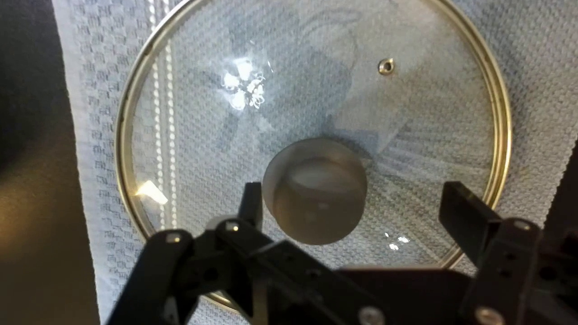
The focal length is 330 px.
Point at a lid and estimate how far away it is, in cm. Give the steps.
Location: (263, 73)
Opposite edges: (117, 133), (510, 133)
Size in the image = 510 - 117 = 393 px
True size ≈ 26.3 cm
Depth = focal length * true size / size in the image = 330 * 26.3 / 393 = 22.1 cm
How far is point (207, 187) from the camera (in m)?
0.237
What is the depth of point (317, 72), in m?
0.210
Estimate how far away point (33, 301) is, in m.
0.274
